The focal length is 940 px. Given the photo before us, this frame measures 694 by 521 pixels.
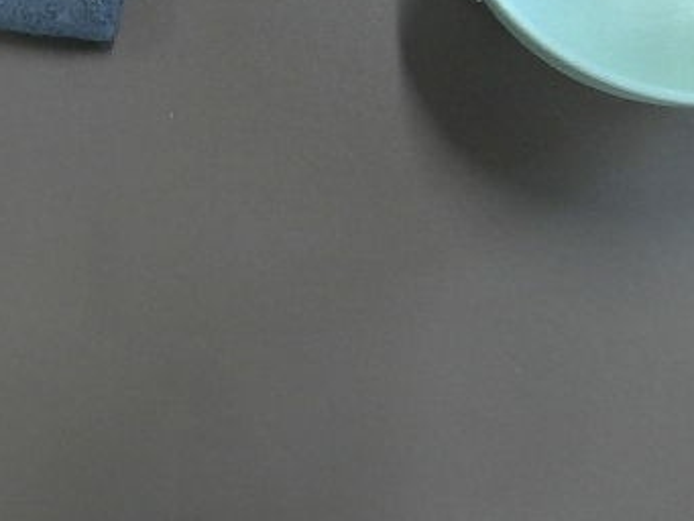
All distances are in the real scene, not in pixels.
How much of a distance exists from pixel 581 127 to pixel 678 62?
0.033 metres

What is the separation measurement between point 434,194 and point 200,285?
78 millimetres

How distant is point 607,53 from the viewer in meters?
0.270

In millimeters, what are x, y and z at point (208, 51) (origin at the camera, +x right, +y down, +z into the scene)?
(-44, -66, 294)

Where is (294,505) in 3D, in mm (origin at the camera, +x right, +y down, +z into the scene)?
(-16, 74, 287)

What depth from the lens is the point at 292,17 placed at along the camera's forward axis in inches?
11.57

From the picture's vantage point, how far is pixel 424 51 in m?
0.293

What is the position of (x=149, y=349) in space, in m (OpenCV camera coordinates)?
(-0.061, 0.027, 0.290)

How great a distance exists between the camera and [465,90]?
0.292 metres

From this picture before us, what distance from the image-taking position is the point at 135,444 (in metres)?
0.289

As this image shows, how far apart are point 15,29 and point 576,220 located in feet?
0.603

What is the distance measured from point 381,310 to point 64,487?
112 millimetres

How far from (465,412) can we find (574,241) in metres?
0.061

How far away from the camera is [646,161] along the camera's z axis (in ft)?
0.952

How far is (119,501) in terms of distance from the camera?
288 millimetres

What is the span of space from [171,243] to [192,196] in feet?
0.052

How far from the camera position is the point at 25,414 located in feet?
0.951

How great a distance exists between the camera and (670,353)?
287mm
